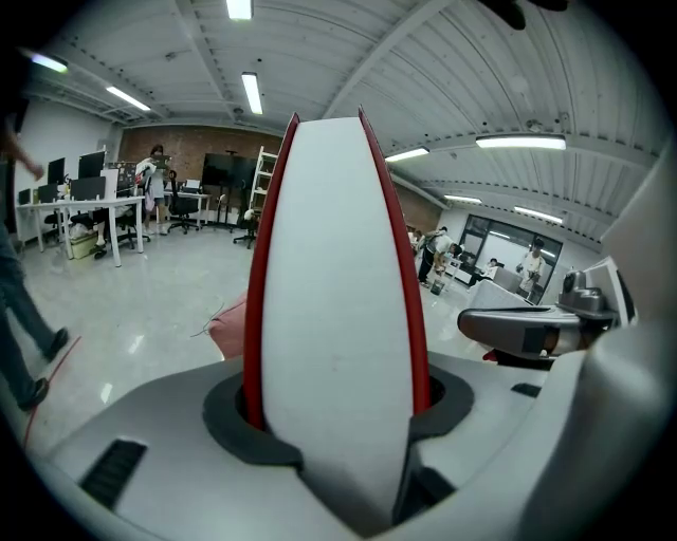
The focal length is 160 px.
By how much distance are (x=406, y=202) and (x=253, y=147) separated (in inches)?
189.97

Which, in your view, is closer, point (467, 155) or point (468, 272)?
point (467, 155)

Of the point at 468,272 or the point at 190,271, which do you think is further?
the point at 468,272

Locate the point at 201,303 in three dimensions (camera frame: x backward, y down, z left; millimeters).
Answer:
(-1123, 287, 1198)

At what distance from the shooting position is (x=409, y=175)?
452.3 centimetres

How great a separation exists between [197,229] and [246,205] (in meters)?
1.511

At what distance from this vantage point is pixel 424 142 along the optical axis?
2472 mm

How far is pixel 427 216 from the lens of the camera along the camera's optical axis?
5.363 m

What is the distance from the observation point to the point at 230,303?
1.254m

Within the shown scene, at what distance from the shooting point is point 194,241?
2.195 metres

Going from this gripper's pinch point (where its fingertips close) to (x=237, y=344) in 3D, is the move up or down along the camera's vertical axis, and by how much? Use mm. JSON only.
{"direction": "down", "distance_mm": 152}

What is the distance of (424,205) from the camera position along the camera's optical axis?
519.8 cm

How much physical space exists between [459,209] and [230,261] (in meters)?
7.065

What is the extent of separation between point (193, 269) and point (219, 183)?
255.2cm

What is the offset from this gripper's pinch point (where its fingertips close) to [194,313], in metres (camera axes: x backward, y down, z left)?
(-0.886, 0.287, 1.169)

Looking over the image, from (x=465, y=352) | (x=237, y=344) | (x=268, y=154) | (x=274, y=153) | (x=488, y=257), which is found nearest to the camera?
(x=237, y=344)

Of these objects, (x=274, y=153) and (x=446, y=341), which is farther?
(x=274, y=153)

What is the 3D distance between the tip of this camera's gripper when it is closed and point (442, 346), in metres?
1.972

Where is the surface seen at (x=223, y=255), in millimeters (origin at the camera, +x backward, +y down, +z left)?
(-2064, -236, 1713)

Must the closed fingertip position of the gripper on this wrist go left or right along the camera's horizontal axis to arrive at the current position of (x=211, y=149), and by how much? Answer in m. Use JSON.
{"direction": "left", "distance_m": 3.049}

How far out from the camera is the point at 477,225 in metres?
4.562

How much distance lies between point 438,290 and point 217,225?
17.025ft

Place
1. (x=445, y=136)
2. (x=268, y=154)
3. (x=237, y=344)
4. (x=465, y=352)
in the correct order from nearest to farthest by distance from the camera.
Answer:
1. (x=237, y=344)
2. (x=465, y=352)
3. (x=445, y=136)
4. (x=268, y=154)

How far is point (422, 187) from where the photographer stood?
15.201ft

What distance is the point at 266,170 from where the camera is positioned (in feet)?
10.519

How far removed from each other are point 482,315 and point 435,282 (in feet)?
11.603

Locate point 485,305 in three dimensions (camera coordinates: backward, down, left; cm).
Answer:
(-159.9, 44.8, -186.4)
